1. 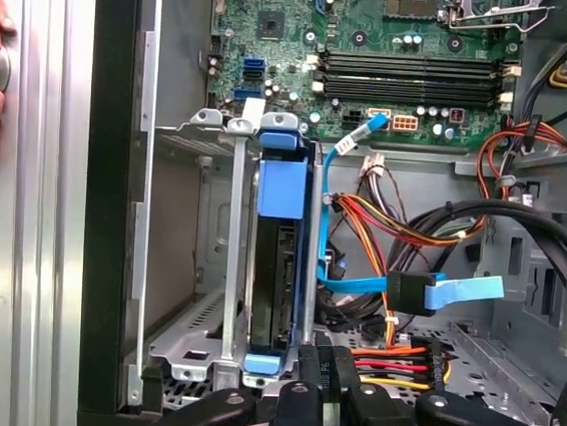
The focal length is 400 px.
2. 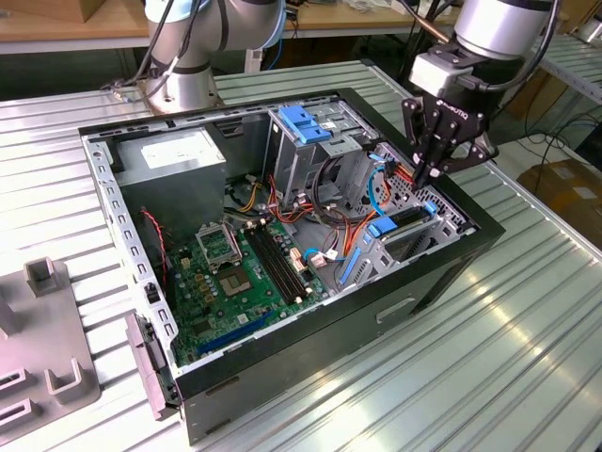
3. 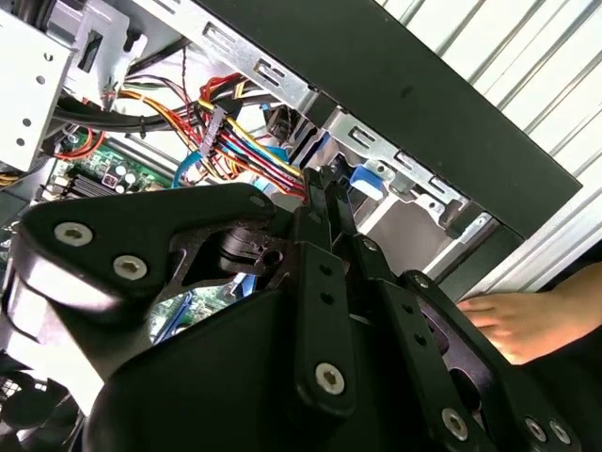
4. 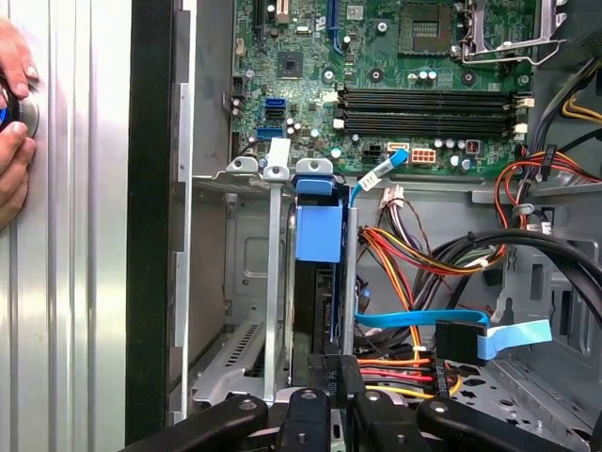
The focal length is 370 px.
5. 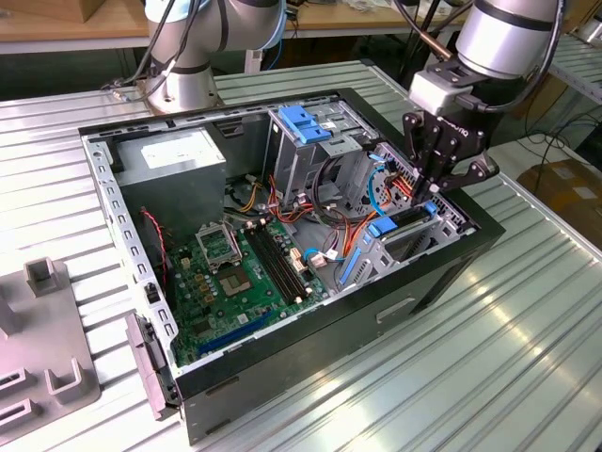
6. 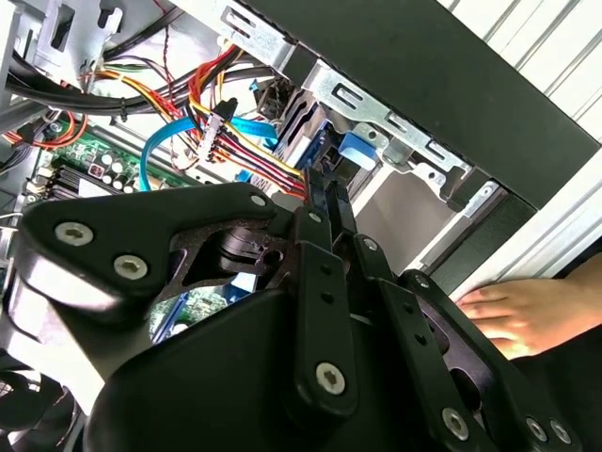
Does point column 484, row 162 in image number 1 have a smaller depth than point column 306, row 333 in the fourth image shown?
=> No
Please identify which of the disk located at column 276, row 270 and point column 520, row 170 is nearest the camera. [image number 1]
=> The disk located at column 276, row 270
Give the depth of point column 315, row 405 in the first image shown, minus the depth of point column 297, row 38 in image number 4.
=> -0.211 metres
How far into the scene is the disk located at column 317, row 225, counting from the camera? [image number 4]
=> Roughly 0.177 metres
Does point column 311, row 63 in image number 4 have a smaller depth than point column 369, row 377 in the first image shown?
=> No
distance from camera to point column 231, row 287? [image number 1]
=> Roughly 0.193 metres
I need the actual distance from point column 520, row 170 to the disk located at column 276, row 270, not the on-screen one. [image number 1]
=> Roughly 0.208 metres
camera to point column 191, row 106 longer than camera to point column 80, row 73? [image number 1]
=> No
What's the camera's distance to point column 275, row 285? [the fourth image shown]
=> Roughly 0.183 metres
